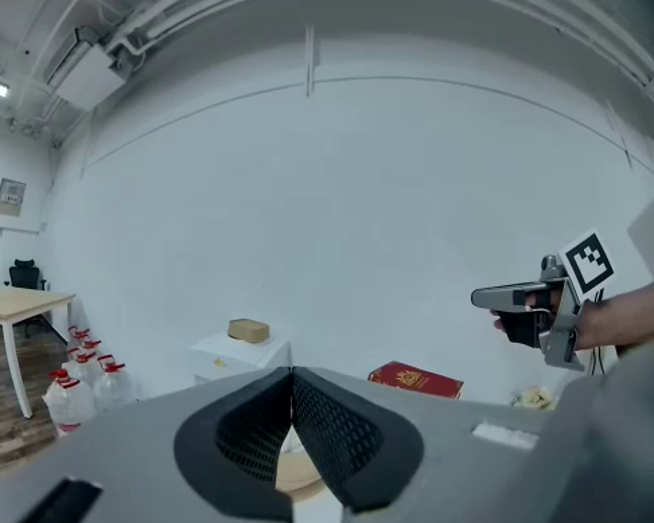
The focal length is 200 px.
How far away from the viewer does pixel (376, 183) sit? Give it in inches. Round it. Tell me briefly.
Close to 34in.
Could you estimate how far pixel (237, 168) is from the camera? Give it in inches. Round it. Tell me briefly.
Depth: 37in.
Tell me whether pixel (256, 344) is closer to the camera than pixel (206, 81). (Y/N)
Y
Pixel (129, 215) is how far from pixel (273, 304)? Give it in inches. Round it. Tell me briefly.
Best guess: 51in.
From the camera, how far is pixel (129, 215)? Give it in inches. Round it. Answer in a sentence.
It's 41in away.
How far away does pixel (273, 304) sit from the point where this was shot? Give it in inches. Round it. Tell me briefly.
35in, roughly.
